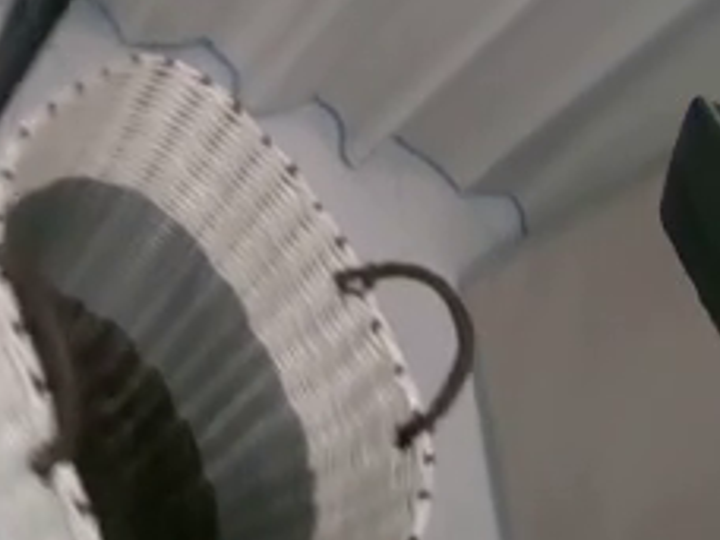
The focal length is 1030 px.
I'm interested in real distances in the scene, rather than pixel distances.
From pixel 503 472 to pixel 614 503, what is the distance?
18.3 centimetres

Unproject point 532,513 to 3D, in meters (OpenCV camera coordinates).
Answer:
(0.219, 0.316, 1.433)

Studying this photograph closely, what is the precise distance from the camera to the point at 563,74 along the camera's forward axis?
1569 mm

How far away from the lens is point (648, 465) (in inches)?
52.27

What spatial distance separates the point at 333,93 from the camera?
1577 mm

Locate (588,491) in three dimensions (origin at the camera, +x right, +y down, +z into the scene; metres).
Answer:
(0.281, 0.275, 1.379)

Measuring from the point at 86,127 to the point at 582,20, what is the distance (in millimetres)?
877

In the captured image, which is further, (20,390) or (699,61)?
(699,61)

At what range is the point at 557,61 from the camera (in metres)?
1.543

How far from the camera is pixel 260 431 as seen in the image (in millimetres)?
955

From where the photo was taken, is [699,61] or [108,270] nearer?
[108,270]

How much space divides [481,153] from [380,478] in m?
0.968

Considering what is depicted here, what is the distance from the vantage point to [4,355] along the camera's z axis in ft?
2.034

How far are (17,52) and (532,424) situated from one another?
38.74 inches

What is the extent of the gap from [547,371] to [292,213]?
724 mm

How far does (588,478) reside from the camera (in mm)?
1384

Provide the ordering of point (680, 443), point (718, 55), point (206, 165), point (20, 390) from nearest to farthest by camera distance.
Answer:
point (20, 390) → point (206, 165) → point (680, 443) → point (718, 55)

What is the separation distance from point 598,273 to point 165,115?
0.796 meters

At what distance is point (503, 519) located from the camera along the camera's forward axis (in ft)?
4.780

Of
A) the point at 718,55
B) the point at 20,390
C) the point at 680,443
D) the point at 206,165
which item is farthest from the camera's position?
the point at 718,55

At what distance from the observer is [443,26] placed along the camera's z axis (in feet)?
4.723

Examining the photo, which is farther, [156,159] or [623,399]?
[623,399]

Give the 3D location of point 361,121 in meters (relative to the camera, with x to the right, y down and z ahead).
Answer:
(-0.002, -0.234, 1.599)
